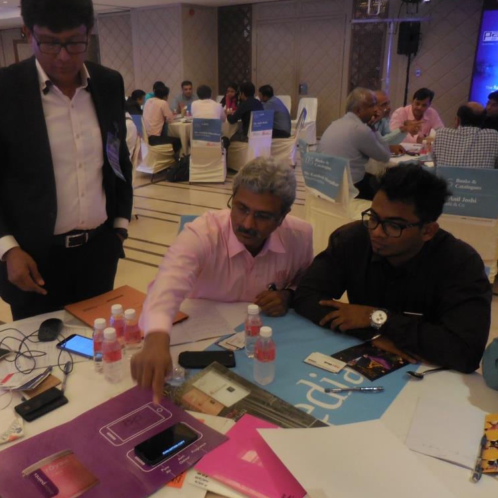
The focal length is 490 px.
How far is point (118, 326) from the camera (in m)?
1.359
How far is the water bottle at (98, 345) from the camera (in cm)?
131.8
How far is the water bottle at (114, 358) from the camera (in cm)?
121.9
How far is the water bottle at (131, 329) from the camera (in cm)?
130.7
